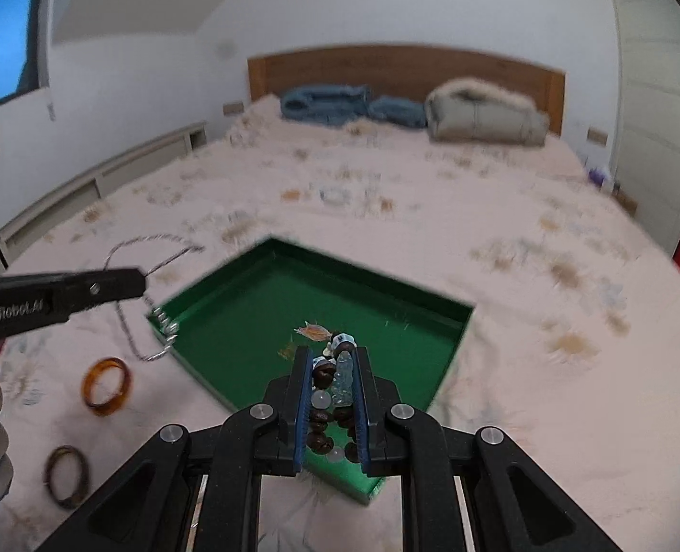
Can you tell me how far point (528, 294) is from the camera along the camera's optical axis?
1.110 ft

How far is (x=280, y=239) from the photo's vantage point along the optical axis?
42.3 cm

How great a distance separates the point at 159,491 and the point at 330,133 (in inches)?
51.82

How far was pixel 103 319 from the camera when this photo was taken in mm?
331

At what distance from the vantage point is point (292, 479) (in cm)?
18.6

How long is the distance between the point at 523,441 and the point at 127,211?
958 mm

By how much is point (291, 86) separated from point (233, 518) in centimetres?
187.1

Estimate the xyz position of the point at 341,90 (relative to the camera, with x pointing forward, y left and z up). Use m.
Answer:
(1.185, -0.012, 0.870)

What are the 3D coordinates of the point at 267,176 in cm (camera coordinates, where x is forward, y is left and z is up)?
(78.6, 20.5, 28.2)

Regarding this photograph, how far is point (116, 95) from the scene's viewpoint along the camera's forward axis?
1015mm

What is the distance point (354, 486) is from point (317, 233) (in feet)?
1.297

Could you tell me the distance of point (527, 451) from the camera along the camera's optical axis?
18.0 centimetres

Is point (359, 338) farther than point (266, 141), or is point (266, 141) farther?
point (266, 141)

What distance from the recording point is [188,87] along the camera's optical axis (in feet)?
4.955

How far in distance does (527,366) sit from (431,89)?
153.6 centimetres

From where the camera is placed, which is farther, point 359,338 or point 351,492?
point 359,338

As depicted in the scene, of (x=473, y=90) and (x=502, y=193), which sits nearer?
(x=502, y=193)

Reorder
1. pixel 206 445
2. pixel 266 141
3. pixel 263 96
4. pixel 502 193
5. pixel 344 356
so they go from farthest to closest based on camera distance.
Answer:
pixel 263 96
pixel 266 141
pixel 502 193
pixel 344 356
pixel 206 445

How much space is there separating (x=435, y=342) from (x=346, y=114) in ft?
4.004

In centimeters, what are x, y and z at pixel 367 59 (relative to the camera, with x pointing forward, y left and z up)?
(129.2, -15.8, 118.4)

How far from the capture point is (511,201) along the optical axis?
596mm

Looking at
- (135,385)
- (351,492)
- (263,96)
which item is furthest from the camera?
(263,96)

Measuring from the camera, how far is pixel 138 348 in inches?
11.47
